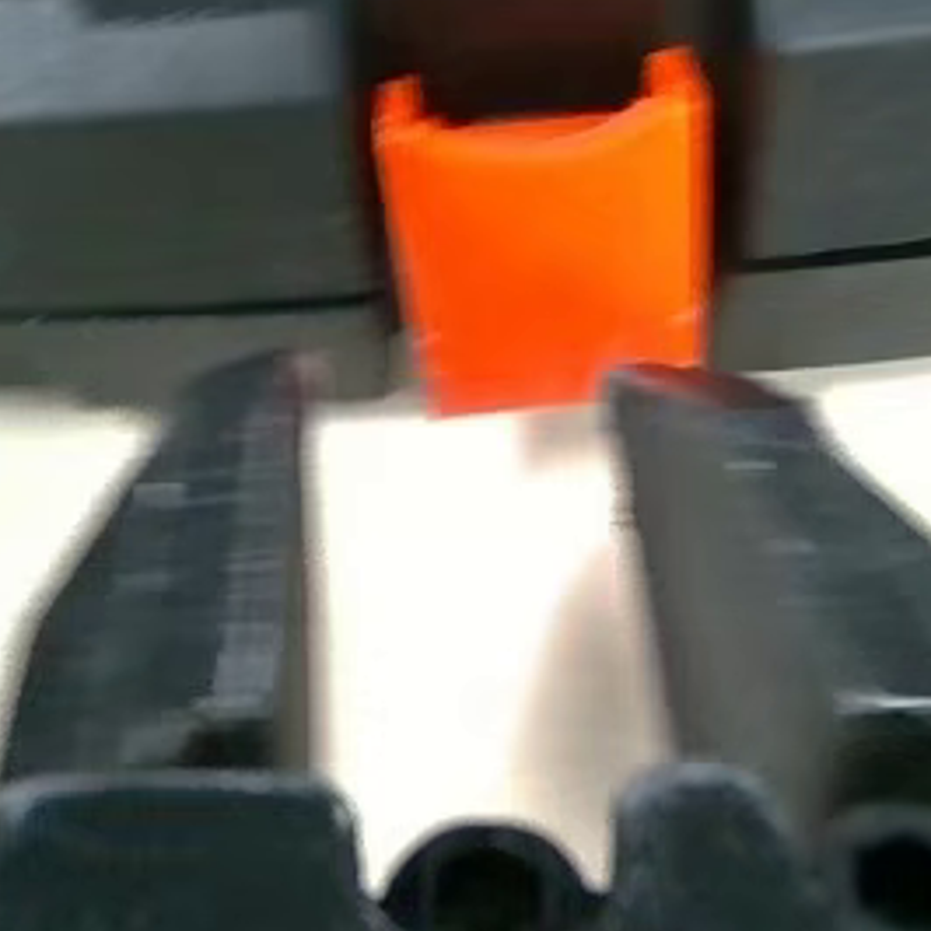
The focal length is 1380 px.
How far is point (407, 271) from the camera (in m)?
0.134
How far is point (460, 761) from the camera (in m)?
0.140
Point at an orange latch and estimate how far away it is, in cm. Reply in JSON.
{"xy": [551, 239], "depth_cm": 12.7}
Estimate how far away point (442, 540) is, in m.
0.155
